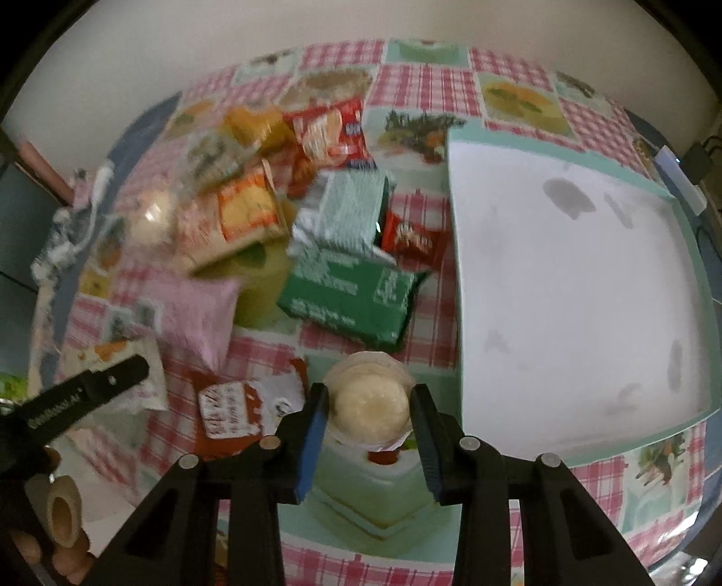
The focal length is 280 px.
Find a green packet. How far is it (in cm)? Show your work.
Position in the image: (362, 299)
Edge pixels: (336, 331), (363, 259)
Apparent size = √((363 - 336)² + (331 - 259)²) = 77 px
True size ≈ 4.1 cm
Depth = focal length × true size / apparent size = 280 × 4.1 / 77 = 14.9 cm
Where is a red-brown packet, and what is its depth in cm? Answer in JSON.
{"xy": [407, 239], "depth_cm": 16.1}
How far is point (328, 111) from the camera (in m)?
0.170
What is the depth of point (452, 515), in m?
0.121
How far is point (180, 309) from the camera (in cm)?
14.5
